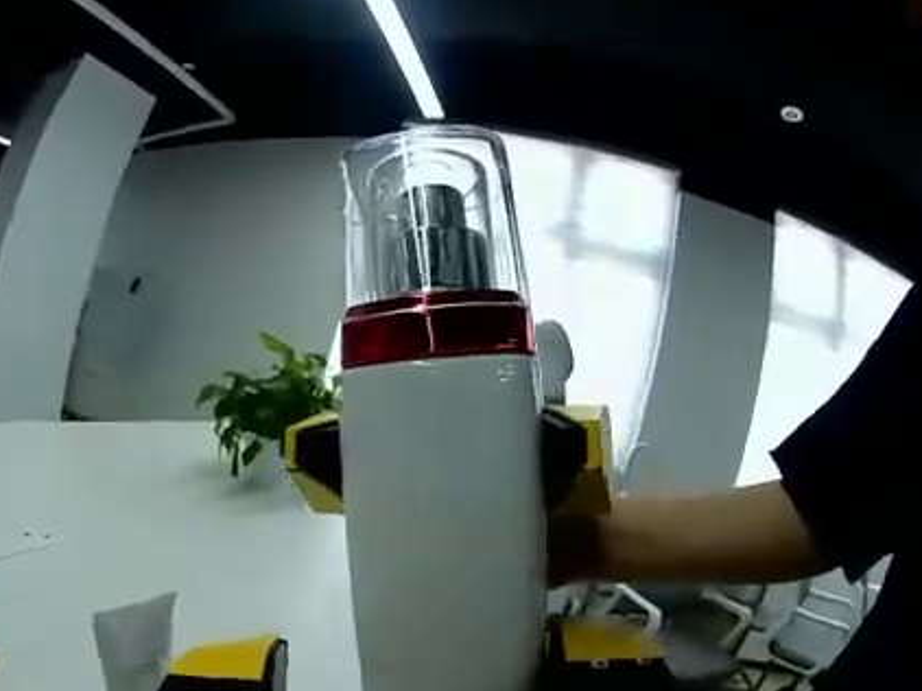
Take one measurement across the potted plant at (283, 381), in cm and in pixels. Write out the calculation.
Physical size ≈ 33.6 cm
Edge pixels: (214, 428), (323, 355)
Size in the image = √((323 - 214)² + (428 - 355)²) = 131 px
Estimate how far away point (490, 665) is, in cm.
7.7
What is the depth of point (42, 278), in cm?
212.6
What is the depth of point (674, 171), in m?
2.114
